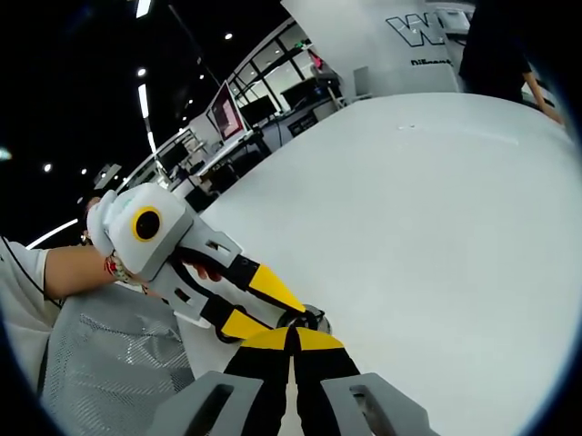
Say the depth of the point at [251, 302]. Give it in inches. Looks like 7.9 in.
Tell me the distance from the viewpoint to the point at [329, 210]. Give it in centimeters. The depth is 25.3 cm.
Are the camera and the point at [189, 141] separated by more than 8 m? nope
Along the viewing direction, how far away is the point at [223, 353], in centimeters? Roughly 16.3 cm from the viewpoint.
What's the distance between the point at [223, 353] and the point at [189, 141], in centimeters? Roughly 564.5 cm.
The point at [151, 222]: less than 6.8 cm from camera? nope
